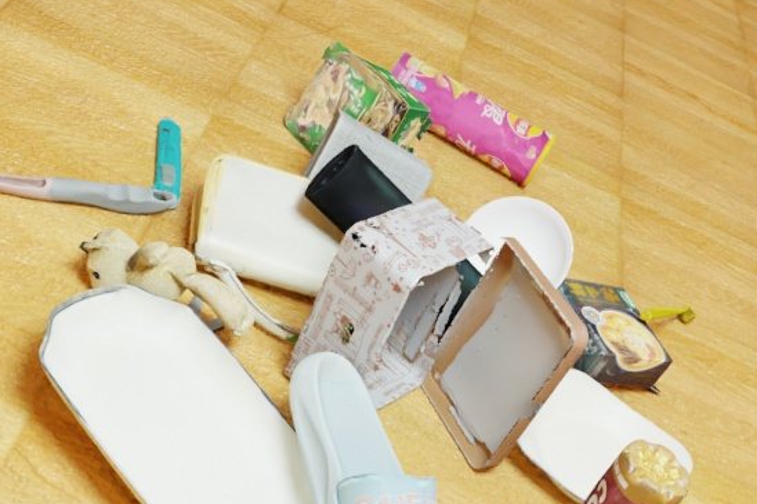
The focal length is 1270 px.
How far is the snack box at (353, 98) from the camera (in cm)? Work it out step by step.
Opposite edges: (308, 83), (414, 147)
Physical size across the view ≈ 13.8 cm
Size in the image = √((414 - 308)² + (147 - 83)²) = 124 px
Depth = focal length · physical size / size in the image = 1270 · 13.8 / 124 = 141.3 cm
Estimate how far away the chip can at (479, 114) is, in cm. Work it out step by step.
Opposite edges: (390, 69), (539, 160)
Physical size across the view ≈ 21.2 cm
Size in the image = √((539 - 390)² + (160 - 69)²) = 175 px
Depth = focal length · physical size / size in the image = 1270 · 21.2 / 175 = 153.9 cm
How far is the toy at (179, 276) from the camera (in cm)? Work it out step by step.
Opposite edges: (80, 247), (251, 307)
Physical size across the view ≈ 15.4 cm
Size in the image = √((251 - 80)² + (307 - 247)²) = 181 px
Depth = focal length · physical size / size in the image = 1270 · 15.4 / 181 = 108.1 cm
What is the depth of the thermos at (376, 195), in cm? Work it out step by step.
Opposite edges: (347, 144), (347, 344)
Physical size across the view ≈ 18.8 cm
Size in the image = 344 - 144 = 200 px
Depth = focal length · physical size / size in the image = 1270 · 18.8 / 200 = 119.4 cm
